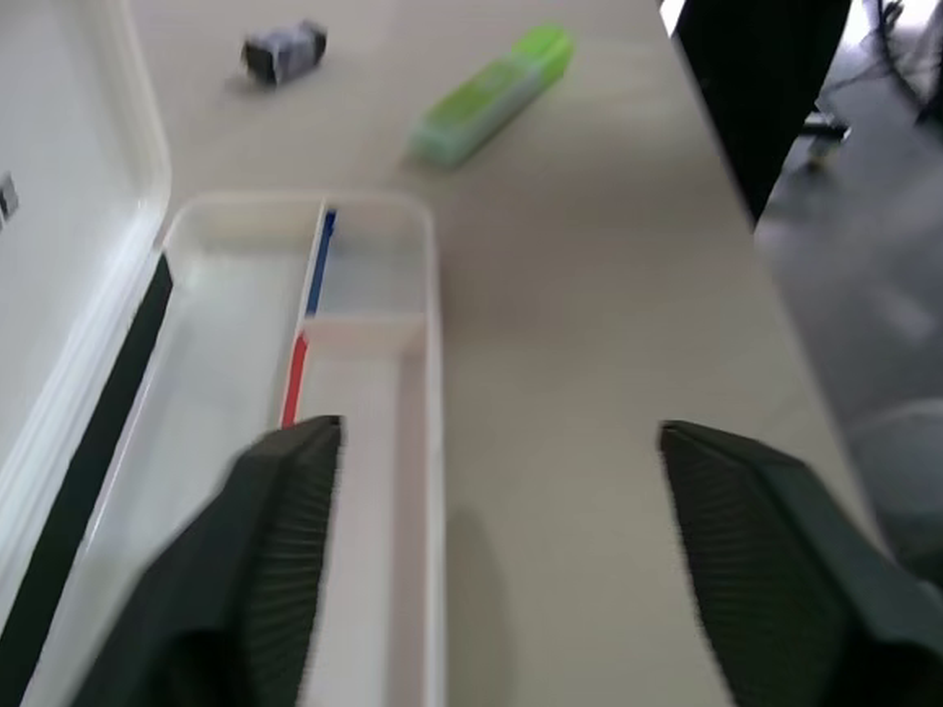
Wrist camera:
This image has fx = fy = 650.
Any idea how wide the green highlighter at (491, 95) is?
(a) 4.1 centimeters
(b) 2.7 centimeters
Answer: b
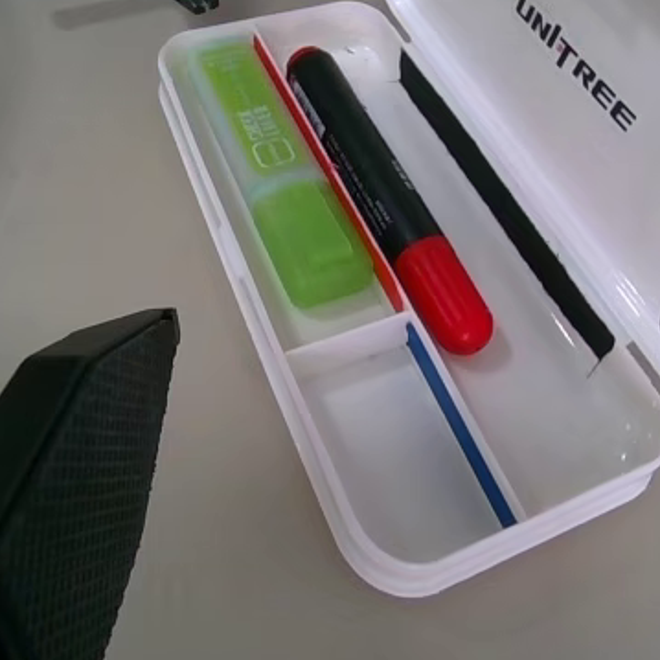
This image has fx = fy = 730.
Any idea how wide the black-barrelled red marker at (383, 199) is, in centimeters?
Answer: 1.9 centimeters
